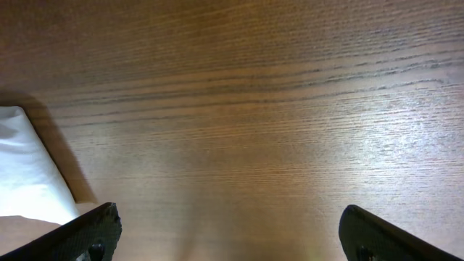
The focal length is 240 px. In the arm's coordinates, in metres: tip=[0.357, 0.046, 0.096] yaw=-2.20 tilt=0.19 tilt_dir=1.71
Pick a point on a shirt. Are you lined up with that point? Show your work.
Shirt: pixel (30, 174)
Spot straight below the gripper: (249, 103)
Gap right in the image ≈ -0.232 m
Gap up in the image ≈ -0.096 m
Image right, in the arm's axes = (cos(yaw), sin(yaw)) = (cos(-2.20), sin(-2.20)) = (-0.589, -0.808)
Image up, in the arm's axes = (-sin(yaw), cos(yaw)) = (0.808, -0.589)
Move = gap right * image right + gap up * image up = -0.232 * (-0.589, -0.808) + (-0.096) * (0.808, -0.589) = (0.059, 0.244) m
Goal = tip + move = (0.357, 0.046) + (0.059, 0.244) = (0.416, 0.290) m
Length of the move = sqrt(0.059^2 + 0.244^2) = 0.251 m
Lined up (within 0.02 m)? 0.251 >= 0.02, so no
